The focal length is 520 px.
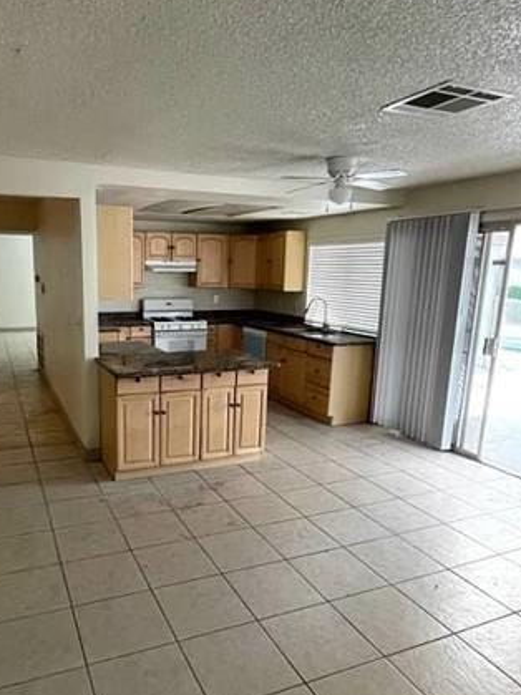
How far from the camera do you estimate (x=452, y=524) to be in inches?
144

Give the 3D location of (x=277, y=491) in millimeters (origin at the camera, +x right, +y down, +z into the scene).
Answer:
(100, 1110, 3970)

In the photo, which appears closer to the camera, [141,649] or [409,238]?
[141,649]

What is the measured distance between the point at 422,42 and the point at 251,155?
1950 millimetres

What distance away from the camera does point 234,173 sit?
4.56 metres

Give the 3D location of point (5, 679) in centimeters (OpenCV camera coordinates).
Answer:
(-103, 134, 191)

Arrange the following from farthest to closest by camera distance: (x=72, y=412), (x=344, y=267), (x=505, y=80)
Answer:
1. (x=344, y=267)
2. (x=72, y=412)
3. (x=505, y=80)

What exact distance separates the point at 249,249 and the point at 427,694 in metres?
6.10

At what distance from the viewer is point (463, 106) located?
283 cm

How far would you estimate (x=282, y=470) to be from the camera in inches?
174

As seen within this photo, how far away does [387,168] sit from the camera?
440 cm

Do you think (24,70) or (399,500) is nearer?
(24,70)

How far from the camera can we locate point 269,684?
206 cm

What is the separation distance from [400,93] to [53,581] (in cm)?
296

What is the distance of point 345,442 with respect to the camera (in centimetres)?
529

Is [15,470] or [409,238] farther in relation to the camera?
[409,238]

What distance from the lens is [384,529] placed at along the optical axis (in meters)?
3.49

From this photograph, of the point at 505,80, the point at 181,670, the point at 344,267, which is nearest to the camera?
the point at 181,670

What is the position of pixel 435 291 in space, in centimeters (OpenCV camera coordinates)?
(155, -49, 512)

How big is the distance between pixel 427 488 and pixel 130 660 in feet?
9.33

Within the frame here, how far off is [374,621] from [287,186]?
3.77m

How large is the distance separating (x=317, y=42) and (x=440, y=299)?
3.42 m

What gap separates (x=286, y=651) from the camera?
2264 millimetres
